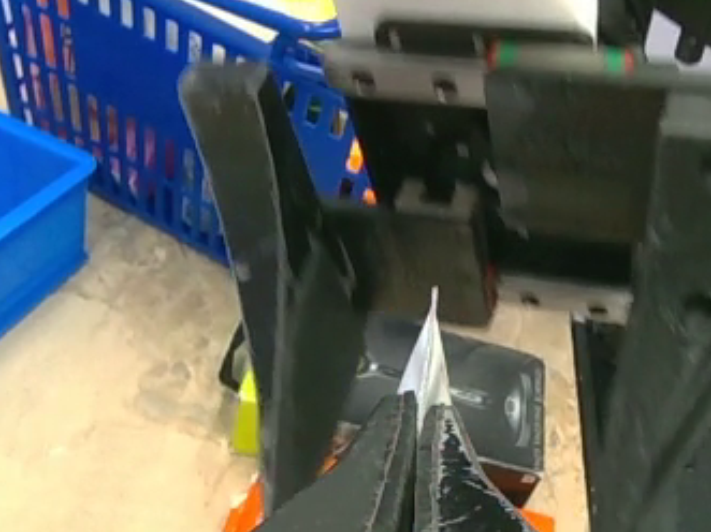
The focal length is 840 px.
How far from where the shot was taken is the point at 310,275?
0.211m

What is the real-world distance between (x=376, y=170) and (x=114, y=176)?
434 millimetres

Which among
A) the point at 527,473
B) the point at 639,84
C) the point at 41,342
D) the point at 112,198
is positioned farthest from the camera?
the point at 112,198

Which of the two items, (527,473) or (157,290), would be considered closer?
(527,473)

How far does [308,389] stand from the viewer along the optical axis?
0.217 meters

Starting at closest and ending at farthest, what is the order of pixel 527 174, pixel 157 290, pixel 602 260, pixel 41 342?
pixel 527 174, pixel 602 260, pixel 41 342, pixel 157 290

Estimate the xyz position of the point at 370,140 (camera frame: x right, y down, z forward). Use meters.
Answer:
(0.004, -0.032, 0.215)

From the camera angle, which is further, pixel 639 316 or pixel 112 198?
pixel 112 198

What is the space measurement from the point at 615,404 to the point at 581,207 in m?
0.046

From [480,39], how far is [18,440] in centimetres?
40.5

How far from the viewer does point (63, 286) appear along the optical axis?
0.578 m

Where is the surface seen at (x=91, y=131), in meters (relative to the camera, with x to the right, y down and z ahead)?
(-0.178, -0.091, 0.599)

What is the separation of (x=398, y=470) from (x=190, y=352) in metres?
0.468

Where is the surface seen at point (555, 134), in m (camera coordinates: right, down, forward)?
(0.043, -0.028, 0.177)

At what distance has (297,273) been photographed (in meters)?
0.207

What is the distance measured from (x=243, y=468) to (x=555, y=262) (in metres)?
0.323

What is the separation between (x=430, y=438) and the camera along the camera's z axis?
0.119 m

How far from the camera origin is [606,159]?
6.98 inches

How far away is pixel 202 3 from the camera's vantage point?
0.482m

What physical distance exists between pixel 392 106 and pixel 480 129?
0.022 m

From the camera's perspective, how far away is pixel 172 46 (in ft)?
1.666

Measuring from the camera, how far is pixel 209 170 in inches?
7.90

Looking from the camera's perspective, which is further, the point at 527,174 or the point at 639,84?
the point at 527,174
